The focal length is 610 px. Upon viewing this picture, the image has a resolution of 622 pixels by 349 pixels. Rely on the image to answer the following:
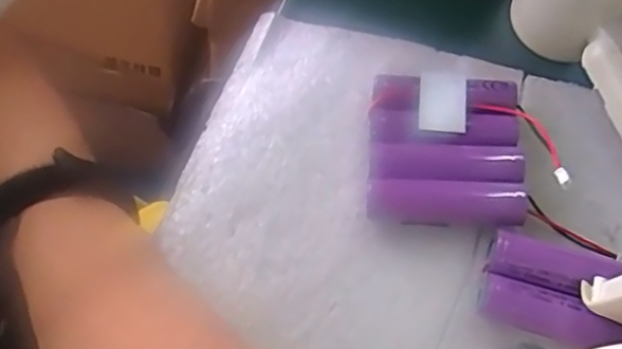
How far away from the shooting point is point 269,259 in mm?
261

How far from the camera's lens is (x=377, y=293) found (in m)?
0.255

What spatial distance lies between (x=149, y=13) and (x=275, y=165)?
0.582 meters

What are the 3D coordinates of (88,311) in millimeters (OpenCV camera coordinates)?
(-77, 47, 211)

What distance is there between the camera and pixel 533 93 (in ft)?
1.004

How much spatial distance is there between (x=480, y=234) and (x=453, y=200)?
19 mm

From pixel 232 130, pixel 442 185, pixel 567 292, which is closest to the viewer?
pixel 567 292

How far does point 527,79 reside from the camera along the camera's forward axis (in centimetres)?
30.7

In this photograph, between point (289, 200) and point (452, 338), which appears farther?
point (289, 200)

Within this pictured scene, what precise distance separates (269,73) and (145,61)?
21.90 inches

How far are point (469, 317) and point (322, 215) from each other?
0.076 metres

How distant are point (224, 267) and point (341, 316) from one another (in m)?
0.053

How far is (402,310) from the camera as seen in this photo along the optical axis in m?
0.252

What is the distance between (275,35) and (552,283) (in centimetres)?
18.5

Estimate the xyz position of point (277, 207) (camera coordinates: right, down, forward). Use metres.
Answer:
(-0.015, 0.015, 0.274)

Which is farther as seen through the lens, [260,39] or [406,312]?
[260,39]

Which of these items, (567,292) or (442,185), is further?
(442,185)

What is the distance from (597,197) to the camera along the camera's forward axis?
275 mm

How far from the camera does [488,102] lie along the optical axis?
0.909 feet

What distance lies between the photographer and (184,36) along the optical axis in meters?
0.802

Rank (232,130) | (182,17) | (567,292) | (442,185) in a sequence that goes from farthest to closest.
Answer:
(182,17) → (232,130) → (442,185) → (567,292)

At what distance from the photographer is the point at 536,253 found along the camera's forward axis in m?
0.242

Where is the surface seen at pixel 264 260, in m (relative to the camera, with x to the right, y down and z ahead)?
(-0.020, 0.037, 0.261)
